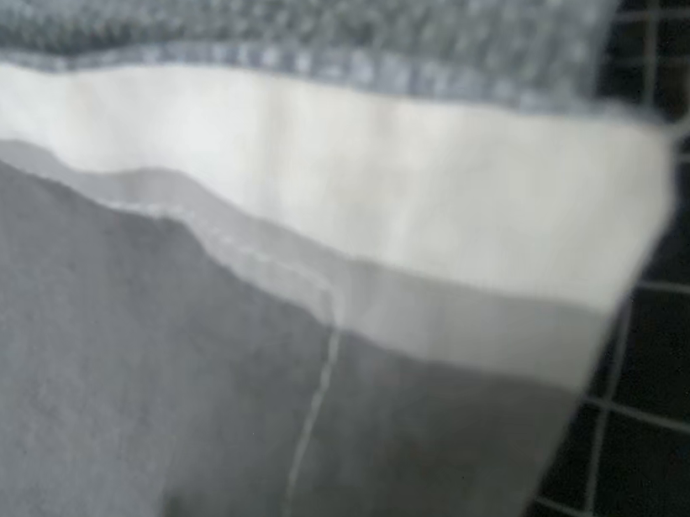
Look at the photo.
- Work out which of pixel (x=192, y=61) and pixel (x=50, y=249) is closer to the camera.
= pixel (x=192, y=61)
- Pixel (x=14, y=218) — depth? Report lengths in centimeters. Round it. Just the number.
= 10
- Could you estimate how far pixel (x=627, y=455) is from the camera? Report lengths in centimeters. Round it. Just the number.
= 8
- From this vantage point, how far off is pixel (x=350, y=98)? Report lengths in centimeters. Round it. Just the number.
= 5
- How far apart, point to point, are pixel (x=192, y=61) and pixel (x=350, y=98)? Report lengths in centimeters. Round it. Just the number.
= 2
